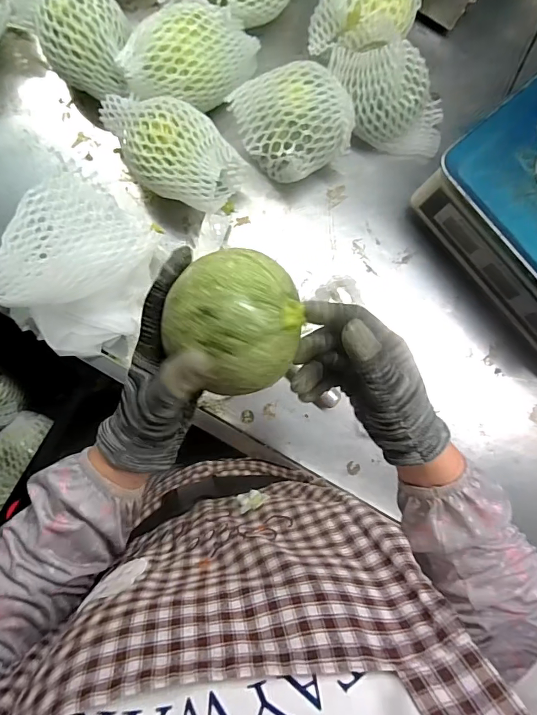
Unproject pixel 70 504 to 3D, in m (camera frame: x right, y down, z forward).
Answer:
(-0.131, 0.097, 0.280)

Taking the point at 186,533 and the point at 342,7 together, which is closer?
the point at 186,533

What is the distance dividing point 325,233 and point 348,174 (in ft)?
0.29

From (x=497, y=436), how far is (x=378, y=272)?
268mm

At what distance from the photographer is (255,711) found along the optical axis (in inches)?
6.81

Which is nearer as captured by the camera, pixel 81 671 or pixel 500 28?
pixel 81 671

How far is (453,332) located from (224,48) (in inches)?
17.64

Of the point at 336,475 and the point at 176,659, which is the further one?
the point at 336,475

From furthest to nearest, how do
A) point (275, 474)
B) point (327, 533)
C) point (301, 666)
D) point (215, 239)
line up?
point (215, 239) > point (275, 474) > point (327, 533) > point (301, 666)

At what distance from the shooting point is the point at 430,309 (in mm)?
564

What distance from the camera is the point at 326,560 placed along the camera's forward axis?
0.24 metres

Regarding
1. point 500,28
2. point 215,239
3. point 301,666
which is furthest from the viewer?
point 500,28

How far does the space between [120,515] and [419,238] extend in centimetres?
49.8

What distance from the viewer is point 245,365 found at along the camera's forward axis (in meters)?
0.26

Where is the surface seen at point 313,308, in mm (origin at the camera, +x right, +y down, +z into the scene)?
(32, -36, 308)

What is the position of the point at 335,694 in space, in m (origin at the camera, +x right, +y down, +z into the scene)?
(0.028, 0.142, 0.179)

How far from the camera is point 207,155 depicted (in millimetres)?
474

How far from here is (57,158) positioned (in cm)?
55.0

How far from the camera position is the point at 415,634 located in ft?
0.63

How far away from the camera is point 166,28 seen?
1.544 feet

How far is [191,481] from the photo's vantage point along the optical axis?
1.457ft

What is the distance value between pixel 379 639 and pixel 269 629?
0.05m

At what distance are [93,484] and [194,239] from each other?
0.34 meters
